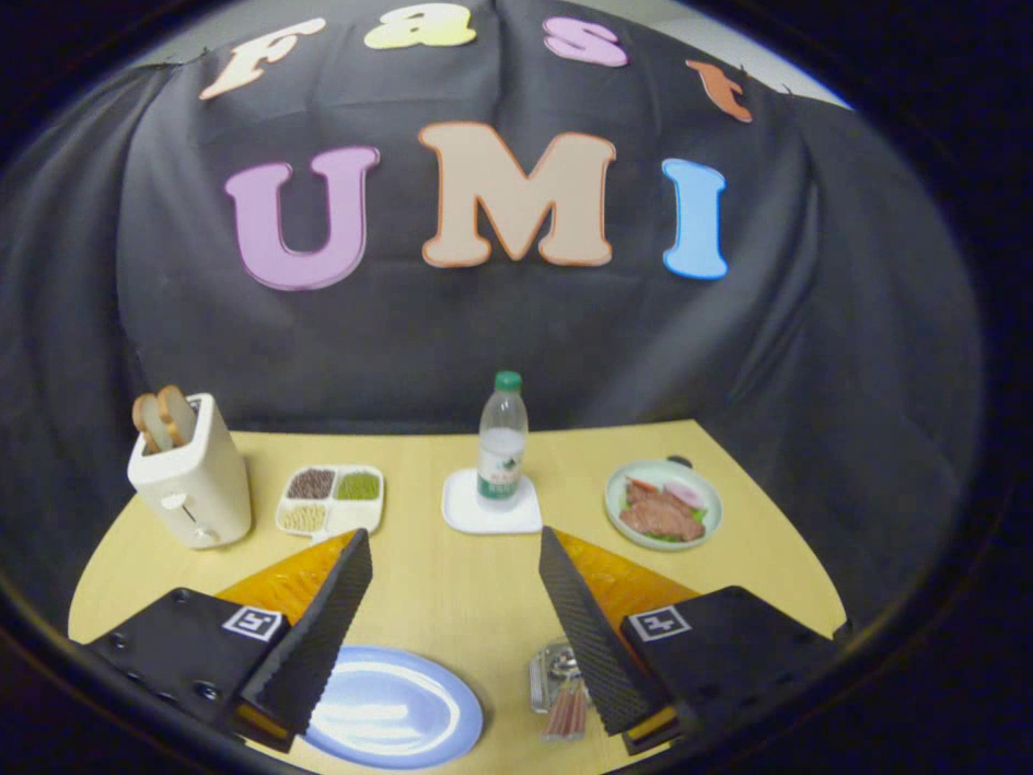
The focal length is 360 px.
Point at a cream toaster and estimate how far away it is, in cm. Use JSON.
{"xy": [189, 485], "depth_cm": 30.5}
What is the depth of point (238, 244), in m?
0.495
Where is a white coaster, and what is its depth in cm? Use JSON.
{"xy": [489, 520], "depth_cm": 45.7}
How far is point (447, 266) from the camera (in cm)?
56.1
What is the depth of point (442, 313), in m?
0.607
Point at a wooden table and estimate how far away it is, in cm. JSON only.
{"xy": [461, 600], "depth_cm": 34.1}
